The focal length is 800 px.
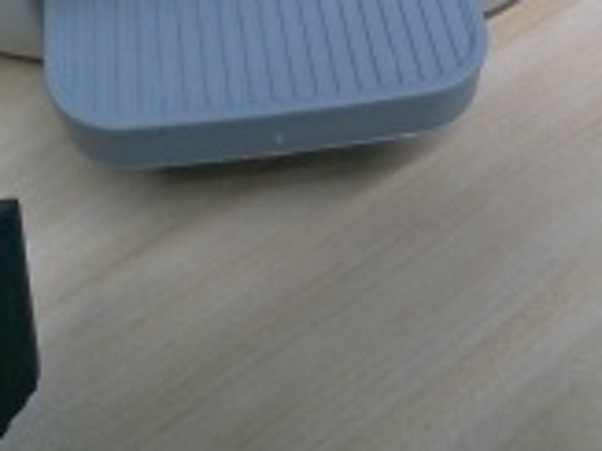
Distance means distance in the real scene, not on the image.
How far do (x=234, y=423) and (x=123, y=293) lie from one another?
0.029 metres

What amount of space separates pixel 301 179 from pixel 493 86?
1.71 inches

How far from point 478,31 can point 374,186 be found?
0.117ft

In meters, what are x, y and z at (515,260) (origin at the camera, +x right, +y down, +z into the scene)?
(0.038, 0.006, 0.139)

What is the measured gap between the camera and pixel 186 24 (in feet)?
0.411

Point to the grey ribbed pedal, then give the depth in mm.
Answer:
(264, 46), 123 mm

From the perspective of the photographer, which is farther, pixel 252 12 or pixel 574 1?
pixel 574 1

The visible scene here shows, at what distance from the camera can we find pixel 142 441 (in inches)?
4.95

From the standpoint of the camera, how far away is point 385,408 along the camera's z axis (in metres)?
0.127

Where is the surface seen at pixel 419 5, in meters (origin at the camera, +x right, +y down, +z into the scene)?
(0.019, -0.036, 0.127)

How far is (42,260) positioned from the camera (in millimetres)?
140

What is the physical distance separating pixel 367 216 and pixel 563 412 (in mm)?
46

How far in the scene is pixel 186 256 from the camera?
14.0 centimetres

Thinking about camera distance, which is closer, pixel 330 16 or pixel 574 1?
pixel 330 16

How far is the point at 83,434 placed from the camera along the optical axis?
0.126m

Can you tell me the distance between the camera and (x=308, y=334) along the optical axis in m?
0.133

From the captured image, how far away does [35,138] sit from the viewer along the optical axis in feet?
0.494
